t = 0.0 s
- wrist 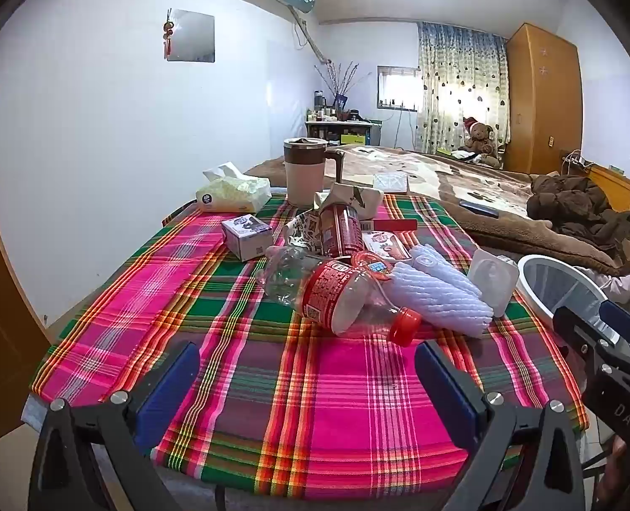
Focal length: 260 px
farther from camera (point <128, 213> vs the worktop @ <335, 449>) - Point <128, 213>.
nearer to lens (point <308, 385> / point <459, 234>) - Point <308, 385>.
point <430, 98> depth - 212.1 centimeters.
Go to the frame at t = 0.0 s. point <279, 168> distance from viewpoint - 94.5 centimeters.
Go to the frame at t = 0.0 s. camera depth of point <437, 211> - 49.7 centimeters.
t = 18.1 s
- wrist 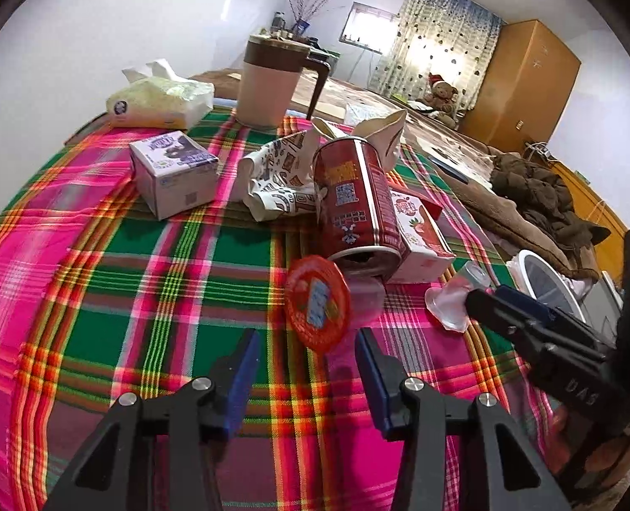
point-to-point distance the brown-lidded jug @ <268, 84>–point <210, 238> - 23.9 centimeters.
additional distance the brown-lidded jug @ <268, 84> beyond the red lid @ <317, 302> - 16.0 centimeters.
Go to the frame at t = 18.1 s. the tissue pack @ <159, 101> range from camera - 23.1 centimeters.
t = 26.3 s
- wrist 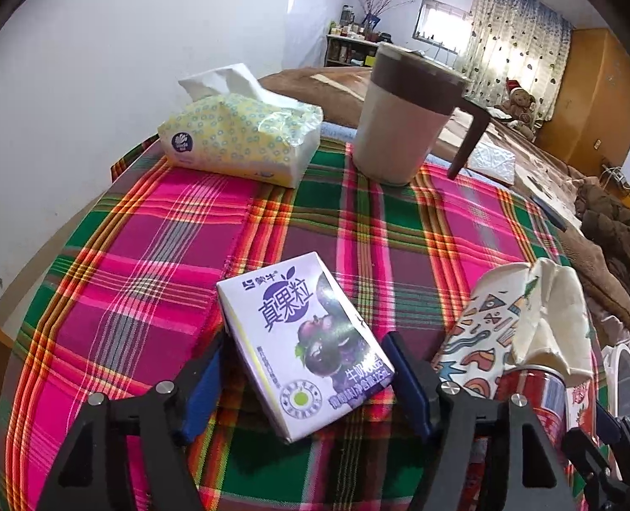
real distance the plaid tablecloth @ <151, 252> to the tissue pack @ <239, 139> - 10.7 centimeters.
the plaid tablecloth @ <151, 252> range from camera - 14.8 centimeters.
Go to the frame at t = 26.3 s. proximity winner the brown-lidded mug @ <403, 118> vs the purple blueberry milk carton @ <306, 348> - The purple blueberry milk carton.
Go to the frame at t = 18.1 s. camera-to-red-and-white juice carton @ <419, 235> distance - 17.9 centimeters.
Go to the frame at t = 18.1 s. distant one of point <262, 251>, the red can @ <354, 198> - Point <262, 251>.
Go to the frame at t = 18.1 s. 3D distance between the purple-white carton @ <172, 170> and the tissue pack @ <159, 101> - 18.8 centimeters.
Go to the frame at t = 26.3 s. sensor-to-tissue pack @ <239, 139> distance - 18.1 centimeters.
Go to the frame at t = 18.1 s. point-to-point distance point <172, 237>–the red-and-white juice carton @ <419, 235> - 17.1 centimeters.
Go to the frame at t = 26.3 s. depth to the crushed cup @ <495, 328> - 9.4 centimeters.
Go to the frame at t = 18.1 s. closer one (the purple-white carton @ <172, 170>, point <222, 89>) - The purple-white carton @ <172, 170>.
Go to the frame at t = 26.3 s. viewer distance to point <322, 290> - 10.7 centimeters.
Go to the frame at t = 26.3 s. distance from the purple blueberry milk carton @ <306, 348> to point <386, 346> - 3.9 centimeters.
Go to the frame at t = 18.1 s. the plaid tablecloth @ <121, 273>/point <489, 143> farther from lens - Point <489, 143>.
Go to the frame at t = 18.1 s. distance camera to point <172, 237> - 15.0 centimeters.
